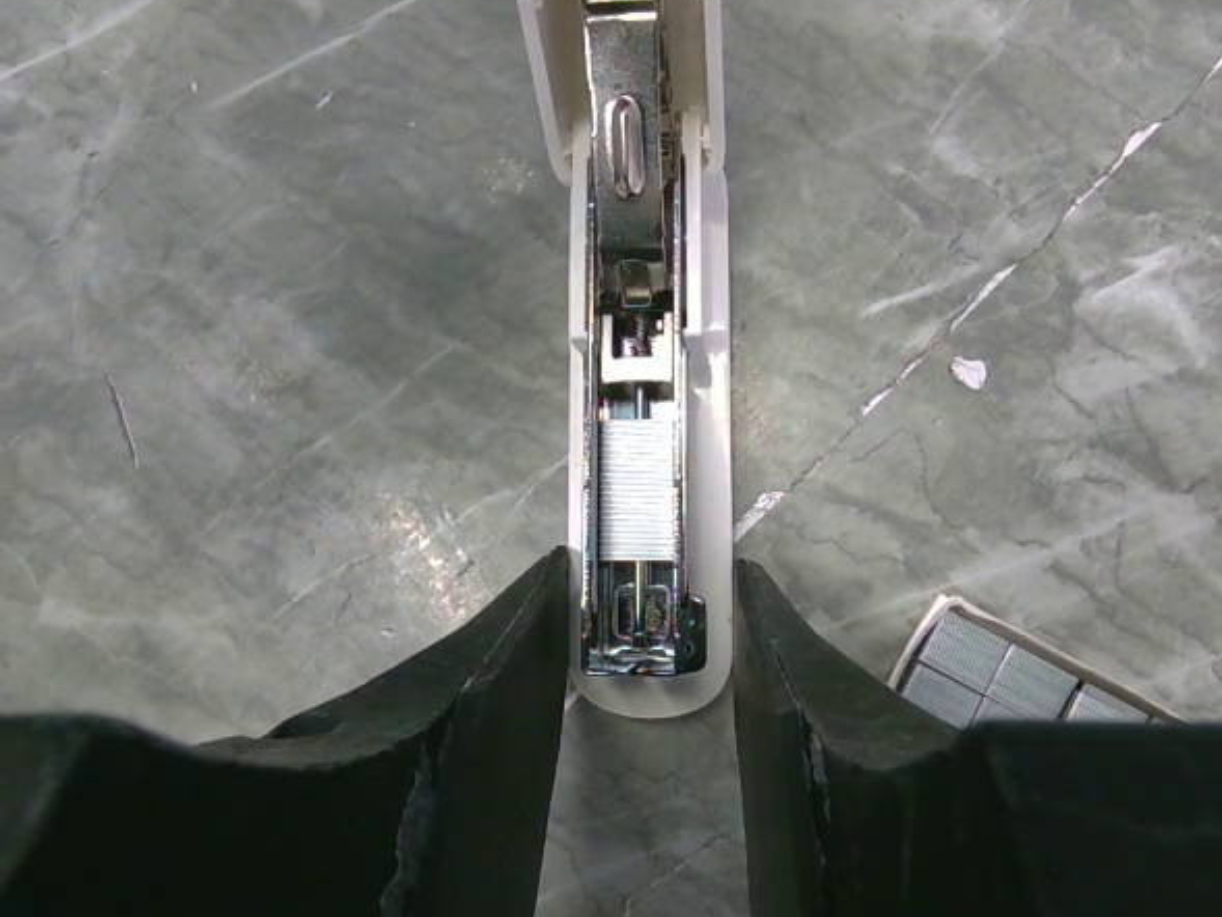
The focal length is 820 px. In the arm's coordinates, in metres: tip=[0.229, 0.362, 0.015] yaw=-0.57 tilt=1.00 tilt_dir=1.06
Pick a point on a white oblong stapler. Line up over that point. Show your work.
White oblong stapler: at (625, 59)
Spot straight below the gripper: (649, 583)
Offset right in the picture ~ 0.002 m
Offset up in the picture ~ 0.076 m
Picture right, in the arm's axes = (cos(yaw), sin(yaw)) = (cos(-0.57), sin(-0.57)) = (0.842, -0.540)
Picture up, in the arm's axes = (-sin(yaw), cos(yaw)) = (0.540, 0.842)
Move = offset right * picture right + offset up * picture up = 0.002 * (0.842, -0.540) + 0.076 * (0.540, 0.842) = (0.043, 0.063) m
Goal = tip + move = (0.229, 0.362) + (0.043, 0.063) = (0.272, 0.425) m
Distance to move = sqrt(0.043**2 + 0.063**2) = 0.076 m
Lined up before moving (within 0.02 m)? 0.076 >= 0.02, so no
